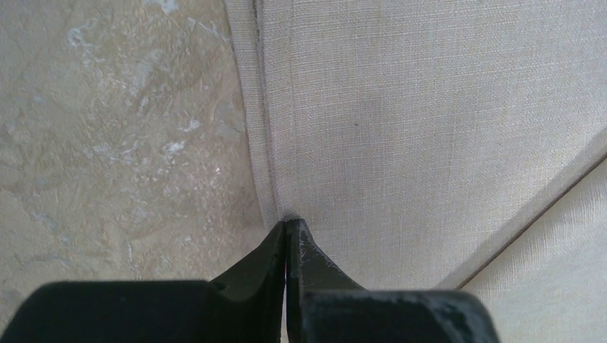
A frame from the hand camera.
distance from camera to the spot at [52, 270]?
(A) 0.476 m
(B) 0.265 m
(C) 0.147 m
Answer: C
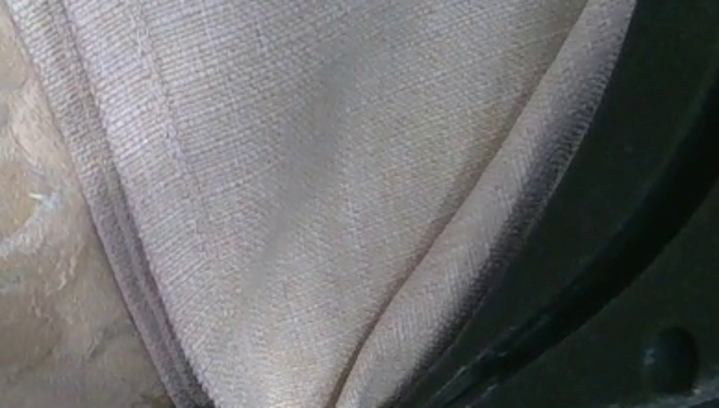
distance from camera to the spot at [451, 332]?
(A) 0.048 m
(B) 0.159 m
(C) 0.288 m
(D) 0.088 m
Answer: B
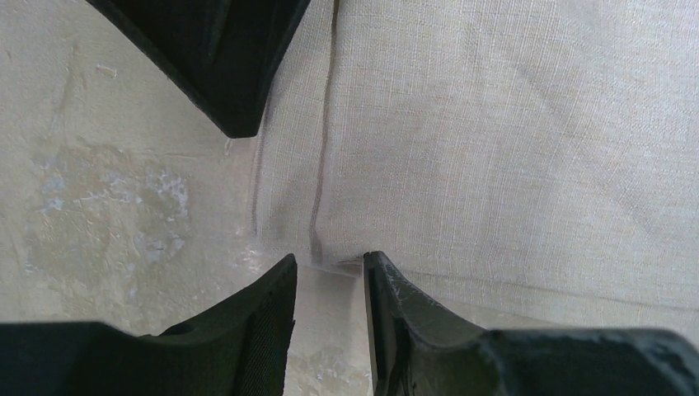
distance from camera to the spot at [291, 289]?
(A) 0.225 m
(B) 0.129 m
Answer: B
